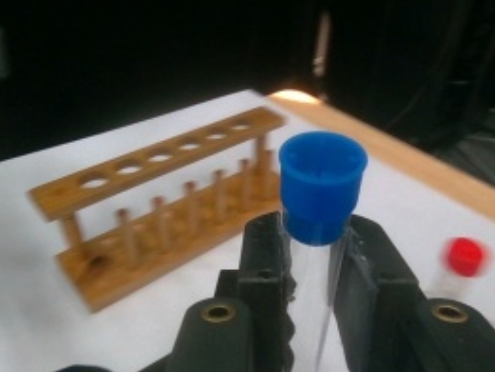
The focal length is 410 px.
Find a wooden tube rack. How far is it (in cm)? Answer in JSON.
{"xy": [110, 262], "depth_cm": 34.8}
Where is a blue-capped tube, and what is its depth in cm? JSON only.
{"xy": [323, 158], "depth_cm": 6.9}
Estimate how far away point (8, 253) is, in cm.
37.1
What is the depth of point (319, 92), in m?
1.67
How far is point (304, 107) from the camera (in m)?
0.68
